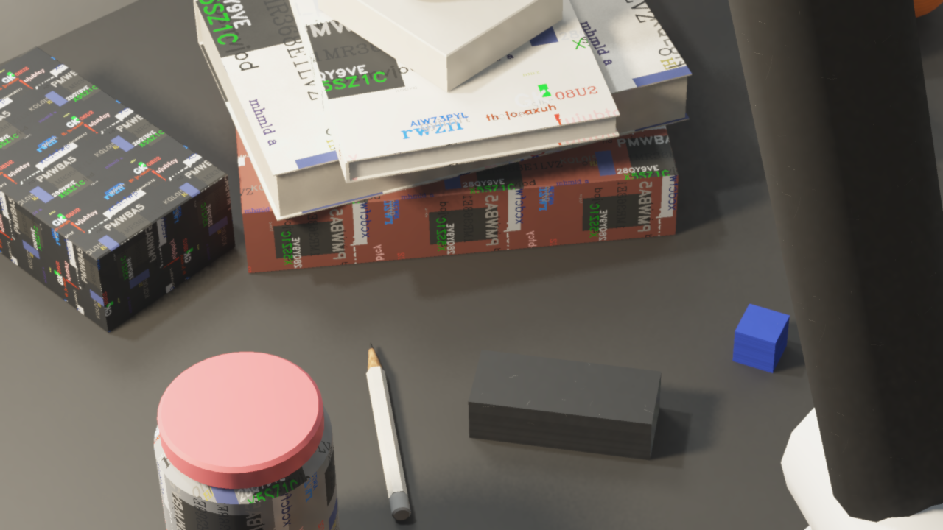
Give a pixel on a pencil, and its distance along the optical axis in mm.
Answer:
(387, 439), 1363 mm

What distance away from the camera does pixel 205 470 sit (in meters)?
1.19

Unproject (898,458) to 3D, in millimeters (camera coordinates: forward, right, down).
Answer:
(1126, 187, 85)

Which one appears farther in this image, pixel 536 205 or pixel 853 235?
pixel 536 205

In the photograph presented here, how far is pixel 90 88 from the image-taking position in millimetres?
1502

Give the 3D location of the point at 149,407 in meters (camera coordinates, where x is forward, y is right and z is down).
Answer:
(1.396, -0.174, 0.077)

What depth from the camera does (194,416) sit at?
121.3cm

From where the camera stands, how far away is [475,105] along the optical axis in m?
1.42

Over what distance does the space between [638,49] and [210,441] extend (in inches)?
16.14

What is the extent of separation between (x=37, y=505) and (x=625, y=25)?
439 mm

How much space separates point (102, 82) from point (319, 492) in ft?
1.51

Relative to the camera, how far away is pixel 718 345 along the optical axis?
1422 millimetres

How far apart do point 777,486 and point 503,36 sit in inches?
11.72

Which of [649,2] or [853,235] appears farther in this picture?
[649,2]

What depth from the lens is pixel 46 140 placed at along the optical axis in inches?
57.86

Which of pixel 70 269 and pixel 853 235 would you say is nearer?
pixel 853 235

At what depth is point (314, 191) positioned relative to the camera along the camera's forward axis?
1.43 m

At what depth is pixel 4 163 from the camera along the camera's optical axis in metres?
1.46
